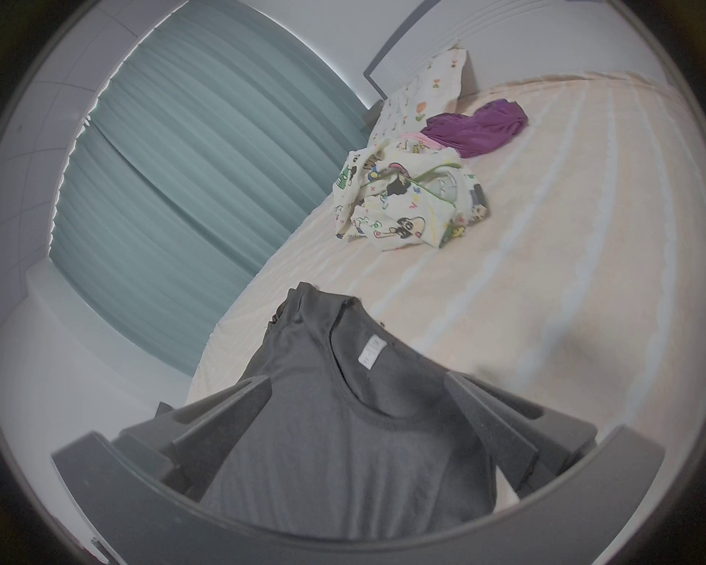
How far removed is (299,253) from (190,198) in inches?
48.90

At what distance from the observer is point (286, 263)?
706mm

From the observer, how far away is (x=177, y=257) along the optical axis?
1.239 metres

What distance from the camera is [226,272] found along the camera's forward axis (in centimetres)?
143.7

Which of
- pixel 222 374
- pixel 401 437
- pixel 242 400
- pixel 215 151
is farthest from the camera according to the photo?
pixel 215 151

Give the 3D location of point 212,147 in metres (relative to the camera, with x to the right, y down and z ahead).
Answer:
(-1.013, -0.971, 0.995)

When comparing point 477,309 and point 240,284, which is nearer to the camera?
point 477,309

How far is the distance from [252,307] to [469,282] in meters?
0.734

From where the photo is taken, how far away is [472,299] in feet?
0.497

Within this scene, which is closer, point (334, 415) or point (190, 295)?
point (334, 415)

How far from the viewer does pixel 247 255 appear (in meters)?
1.438

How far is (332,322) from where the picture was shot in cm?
24.7

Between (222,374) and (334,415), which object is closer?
(334,415)

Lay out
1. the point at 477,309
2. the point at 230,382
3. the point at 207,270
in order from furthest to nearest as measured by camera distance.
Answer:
1. the point at 207,270
2. the point at 230,382
3. the point at 477,309

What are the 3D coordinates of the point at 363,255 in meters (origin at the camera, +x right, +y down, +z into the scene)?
(0.019, -0.046, 0.329)

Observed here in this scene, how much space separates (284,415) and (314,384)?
67mm

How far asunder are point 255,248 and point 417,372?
1584mm

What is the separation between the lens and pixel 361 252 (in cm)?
34.4

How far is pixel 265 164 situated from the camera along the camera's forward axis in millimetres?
1190

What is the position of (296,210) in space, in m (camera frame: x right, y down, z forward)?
(-0.447, -0.564, 1.415)

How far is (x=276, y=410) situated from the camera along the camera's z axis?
0.226 meters

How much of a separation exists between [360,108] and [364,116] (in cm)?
9.4

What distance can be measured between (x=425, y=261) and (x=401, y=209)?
0.250 ft
